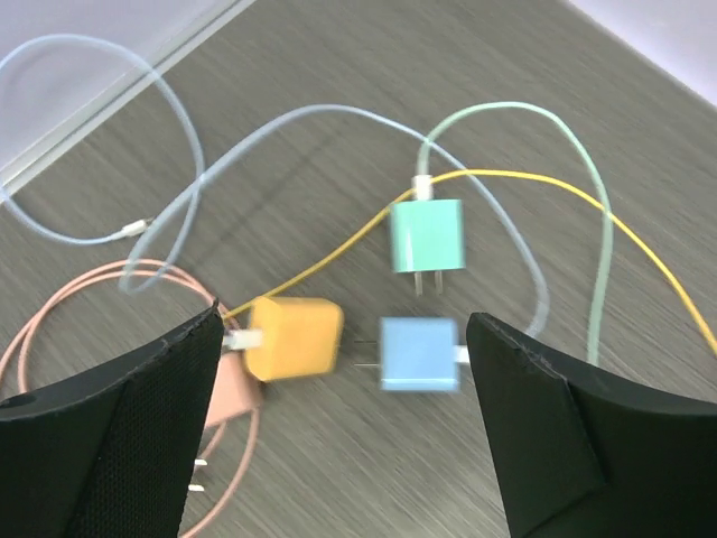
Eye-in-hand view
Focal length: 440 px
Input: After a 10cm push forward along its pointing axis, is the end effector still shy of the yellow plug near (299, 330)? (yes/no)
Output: no
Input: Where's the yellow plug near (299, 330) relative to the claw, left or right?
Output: left
